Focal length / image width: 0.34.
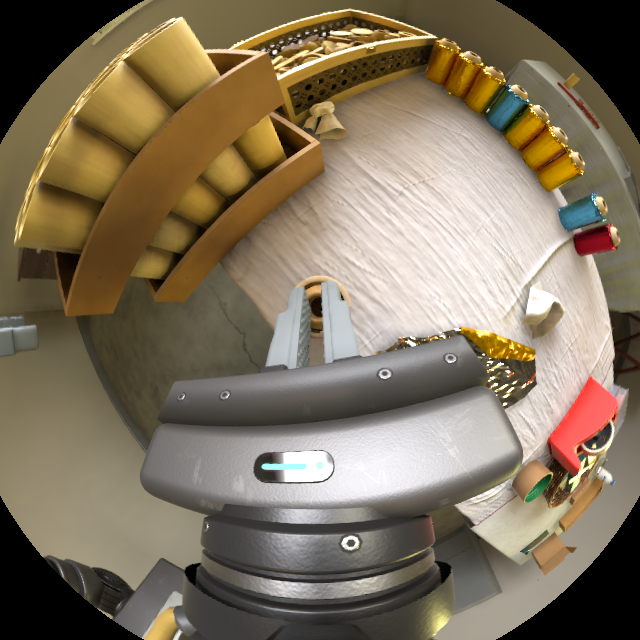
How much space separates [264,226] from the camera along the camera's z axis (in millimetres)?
261

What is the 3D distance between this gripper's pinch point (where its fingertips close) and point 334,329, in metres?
0.06

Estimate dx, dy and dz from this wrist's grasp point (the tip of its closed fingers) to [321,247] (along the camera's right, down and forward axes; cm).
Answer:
(0.5, -7.1, 10.4)

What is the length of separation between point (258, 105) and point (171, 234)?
0.15 meters

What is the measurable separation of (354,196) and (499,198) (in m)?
0.23

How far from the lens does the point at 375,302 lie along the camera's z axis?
254mm

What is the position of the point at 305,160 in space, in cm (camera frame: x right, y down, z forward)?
(-1.6, -17.9, 20.2)

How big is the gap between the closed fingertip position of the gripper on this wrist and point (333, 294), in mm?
26

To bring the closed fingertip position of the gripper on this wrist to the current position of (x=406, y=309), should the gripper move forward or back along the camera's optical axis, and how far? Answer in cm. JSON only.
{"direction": "forward", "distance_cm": 9.9}

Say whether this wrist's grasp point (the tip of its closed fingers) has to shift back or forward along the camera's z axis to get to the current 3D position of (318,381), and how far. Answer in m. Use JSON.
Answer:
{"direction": "back", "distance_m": 0.090}

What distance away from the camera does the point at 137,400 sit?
1.21m

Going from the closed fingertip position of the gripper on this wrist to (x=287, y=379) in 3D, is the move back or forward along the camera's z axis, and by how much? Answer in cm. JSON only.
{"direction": "back", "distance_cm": 8.7}

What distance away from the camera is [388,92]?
0.730 ft

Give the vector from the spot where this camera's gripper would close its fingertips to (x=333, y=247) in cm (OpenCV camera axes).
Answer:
(1.9, -7.1, 10.3)

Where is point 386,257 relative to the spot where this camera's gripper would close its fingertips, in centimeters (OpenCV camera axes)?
(8.3, -5.9, 9.6)

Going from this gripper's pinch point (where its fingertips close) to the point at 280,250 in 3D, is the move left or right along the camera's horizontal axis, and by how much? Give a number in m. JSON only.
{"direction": "left", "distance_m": 0.046}

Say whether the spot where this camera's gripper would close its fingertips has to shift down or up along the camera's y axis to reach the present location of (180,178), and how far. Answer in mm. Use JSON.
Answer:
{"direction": "up", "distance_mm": 99}

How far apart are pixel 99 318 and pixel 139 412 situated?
0.88 m

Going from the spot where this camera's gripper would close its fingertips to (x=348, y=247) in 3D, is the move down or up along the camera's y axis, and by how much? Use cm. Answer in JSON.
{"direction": "up", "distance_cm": 7.1}

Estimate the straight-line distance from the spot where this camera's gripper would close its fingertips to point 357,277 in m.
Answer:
0.12
